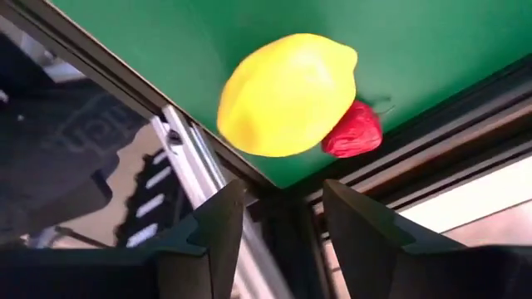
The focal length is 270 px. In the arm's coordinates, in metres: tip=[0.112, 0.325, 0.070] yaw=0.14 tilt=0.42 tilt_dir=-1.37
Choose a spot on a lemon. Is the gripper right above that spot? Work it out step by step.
Lemon: pixel (287, 93)
Spot straight below the gripper: (286, 140)
Offset right in the picture ≈ -0.001 m
Offset up in the picture ≈ 0.023 m
Picture right, in the arm's axes = (cos(yaw), sin(yaw)) = (cos(0.14), sin(0.14)) = (0.990, 0.140)
Picture up, in the arm's axes = (-sin(yaw), cos(yaw)) = (-0.140, 0.990)
Move = offset right · picture right + offset up · picture up = -0.001 · (0.990, 0.140) + 0.023 · (-0.140, 0.990) = (-0.004, 0.023) m
Goal = tip + move = (0.112, 0.325) + (-0.004, 0.023) = (0.108, 0.348) m
Length of the move = √((-0.004)² + 0.023²) = 0.023 m
Lined up (within 0.02 m)? 0.023 ≥ 0.02, so no
